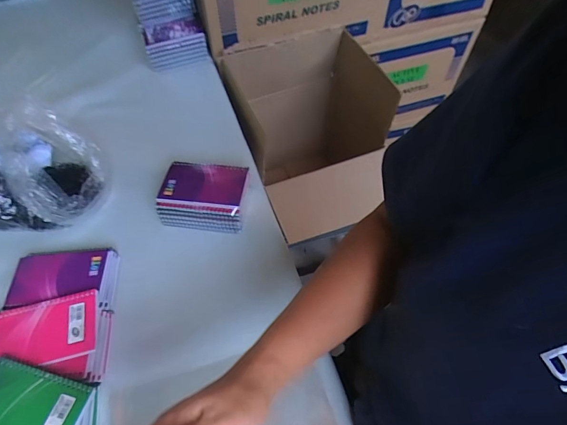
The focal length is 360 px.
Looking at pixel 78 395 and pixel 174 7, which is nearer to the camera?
pixel 78 395

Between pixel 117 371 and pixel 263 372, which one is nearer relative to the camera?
pixel 263 372

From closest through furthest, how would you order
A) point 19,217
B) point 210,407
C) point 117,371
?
point 210,407, point 117,371, point 19,217

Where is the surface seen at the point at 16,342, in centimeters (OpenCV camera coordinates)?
(-32.1, 15.7, 41.7)

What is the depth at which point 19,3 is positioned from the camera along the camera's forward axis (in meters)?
0.999

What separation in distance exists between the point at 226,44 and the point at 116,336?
0.637 m

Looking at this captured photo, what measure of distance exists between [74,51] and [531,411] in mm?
1045

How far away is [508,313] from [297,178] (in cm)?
60.0

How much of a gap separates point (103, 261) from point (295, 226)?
0.420m

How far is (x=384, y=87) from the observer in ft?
3.500

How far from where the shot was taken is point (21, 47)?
89.3cm

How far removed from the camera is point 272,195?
30.80 inches

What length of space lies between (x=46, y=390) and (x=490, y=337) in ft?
1.425

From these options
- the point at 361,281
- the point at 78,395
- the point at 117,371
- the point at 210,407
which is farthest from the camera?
the point at 117,371

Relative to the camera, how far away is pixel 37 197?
1.707 ft

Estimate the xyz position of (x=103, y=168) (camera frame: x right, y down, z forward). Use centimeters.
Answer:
(-30.8, -7.5, 61.0)

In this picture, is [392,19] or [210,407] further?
[392,19]

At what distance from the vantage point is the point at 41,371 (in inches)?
15.47

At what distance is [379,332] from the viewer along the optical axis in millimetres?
322

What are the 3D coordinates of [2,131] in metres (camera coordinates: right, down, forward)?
(-0.413, -0.120, 0.518)

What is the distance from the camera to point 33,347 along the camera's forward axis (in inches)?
16.31

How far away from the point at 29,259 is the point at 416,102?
1094 mm

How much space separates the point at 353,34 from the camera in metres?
0.896
